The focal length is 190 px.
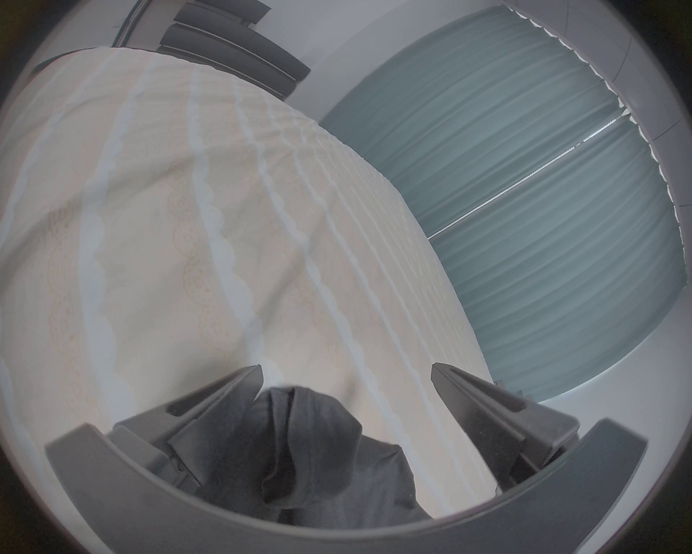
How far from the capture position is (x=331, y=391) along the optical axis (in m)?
0.120

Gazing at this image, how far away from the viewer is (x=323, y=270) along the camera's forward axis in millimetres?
177

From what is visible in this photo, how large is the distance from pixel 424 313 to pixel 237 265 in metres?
0.336

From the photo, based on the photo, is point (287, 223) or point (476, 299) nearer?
point (287, 223)

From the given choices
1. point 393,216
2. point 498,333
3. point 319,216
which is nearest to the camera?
point 319,216

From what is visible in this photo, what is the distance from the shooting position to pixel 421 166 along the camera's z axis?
1242 mm

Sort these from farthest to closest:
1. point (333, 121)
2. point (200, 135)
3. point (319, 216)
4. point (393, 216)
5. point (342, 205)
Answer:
point (333, 121)
point (393, 216)
point (342, 205)
point (319, 216)
point (200, 135)

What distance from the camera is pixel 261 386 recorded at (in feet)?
0.295

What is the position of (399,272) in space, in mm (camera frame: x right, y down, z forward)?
(101, -9, 344)

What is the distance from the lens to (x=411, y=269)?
0.416 m

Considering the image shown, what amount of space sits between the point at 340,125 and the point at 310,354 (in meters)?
2.112

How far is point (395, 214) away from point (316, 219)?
46.8 cm

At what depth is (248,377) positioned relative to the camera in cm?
7.9

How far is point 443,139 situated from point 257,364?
1683 mm

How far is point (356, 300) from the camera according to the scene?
19.6cm

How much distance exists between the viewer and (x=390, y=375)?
18.0 cm

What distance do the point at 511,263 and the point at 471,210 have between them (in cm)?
46.0

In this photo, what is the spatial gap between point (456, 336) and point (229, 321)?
23.38 inches

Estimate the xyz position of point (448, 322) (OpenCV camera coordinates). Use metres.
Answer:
(0.300, 0.131, 0.492)

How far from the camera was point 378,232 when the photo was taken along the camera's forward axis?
357mm

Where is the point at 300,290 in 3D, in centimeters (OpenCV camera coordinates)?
(-3.5, 1.0, 14.4)

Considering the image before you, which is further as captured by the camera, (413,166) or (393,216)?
(413,166)

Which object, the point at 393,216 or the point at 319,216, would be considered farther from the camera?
the point at 393,216
